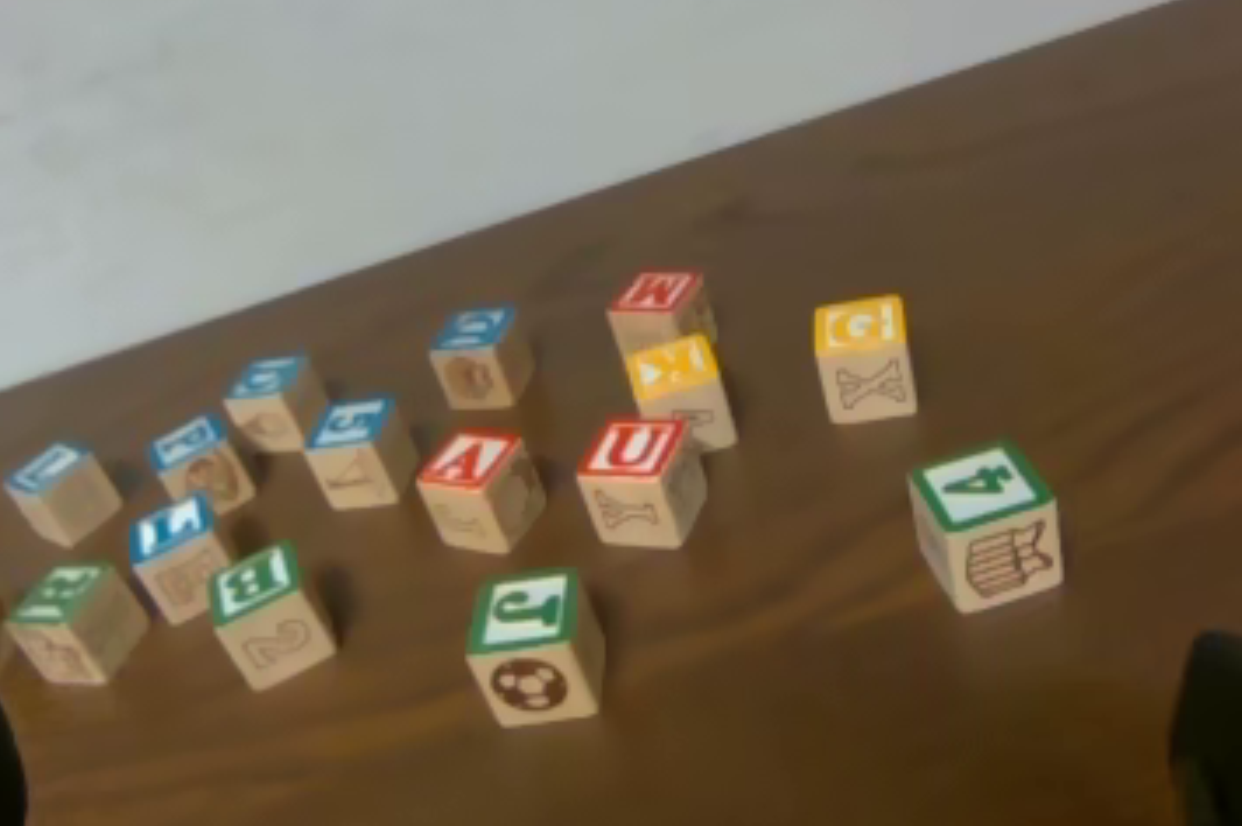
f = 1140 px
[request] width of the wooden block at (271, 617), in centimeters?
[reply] Close to 3.3 cm.
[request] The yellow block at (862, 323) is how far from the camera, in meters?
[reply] 0.388 m, roughly.
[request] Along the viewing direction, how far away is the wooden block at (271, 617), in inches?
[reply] It's roughly 14.2 in from the lens.
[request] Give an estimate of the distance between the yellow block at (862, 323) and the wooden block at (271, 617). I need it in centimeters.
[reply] That's roughly 21.8 cm.
